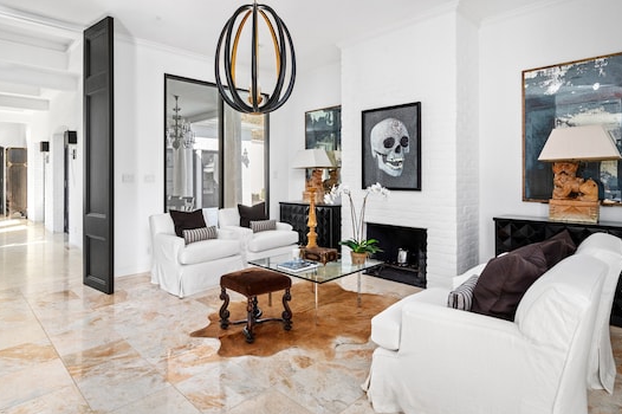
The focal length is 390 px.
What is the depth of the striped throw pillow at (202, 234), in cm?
435.2
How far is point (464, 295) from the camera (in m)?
1.962
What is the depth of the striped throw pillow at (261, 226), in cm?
494.1
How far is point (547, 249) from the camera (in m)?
2.158
